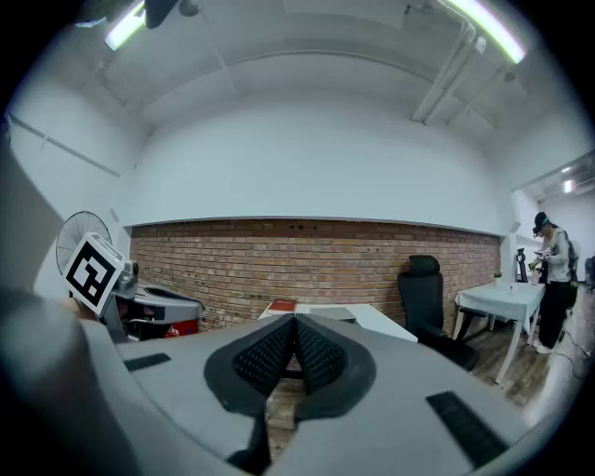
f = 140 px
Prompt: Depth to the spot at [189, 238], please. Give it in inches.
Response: Approximately 45.1 in.

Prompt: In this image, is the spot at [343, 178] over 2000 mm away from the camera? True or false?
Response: false

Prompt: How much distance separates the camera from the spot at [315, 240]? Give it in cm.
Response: 108.4 cm, roughly.

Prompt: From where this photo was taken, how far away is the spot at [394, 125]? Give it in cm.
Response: 104.6 cm from the camera.

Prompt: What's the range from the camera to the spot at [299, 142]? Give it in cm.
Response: Looks like 104.2 cm.

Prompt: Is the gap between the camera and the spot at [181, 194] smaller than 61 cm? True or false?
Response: false

